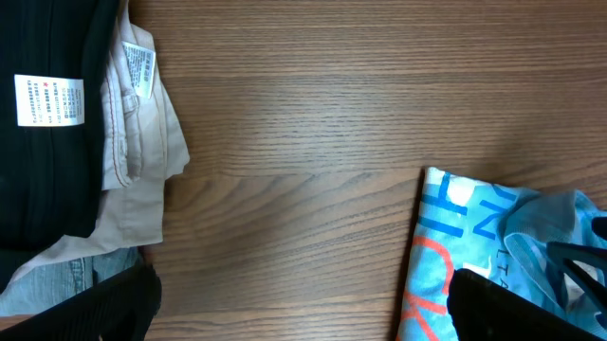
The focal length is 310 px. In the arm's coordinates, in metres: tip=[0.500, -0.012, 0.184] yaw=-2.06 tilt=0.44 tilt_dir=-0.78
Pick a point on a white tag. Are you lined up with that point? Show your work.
White tag: at (49, 95)
Spot straight below the gripper: (275, 200)
Error right in the image ≈ -0.124 m
Error up in the image ≈ 0.070 m
Image right, in the arm's axes = (cos(yaw), sin(yaw)) = (cos(-2.06), sin(-2.06)) = (-0.470, -0.883)
Image up, in the arm's axes = (-sin(yaw), cos(yaw)) = (0.883, -0.470)
Move = error right × image right + error up × image up = -0.124 × (-0.470, -0.883) + 0.070 × (0.883, -0.470) = (0.120, 0.077) m
New position = tip + move = (0.500, -0.012) + (0.120, 0.077) = (0.620, 0.065) m
Length of the move = √(0.120² + 0.077²) = 0.143 m
Lined up (within 0.02 m)? 0.143 ≥ 0.02, so no
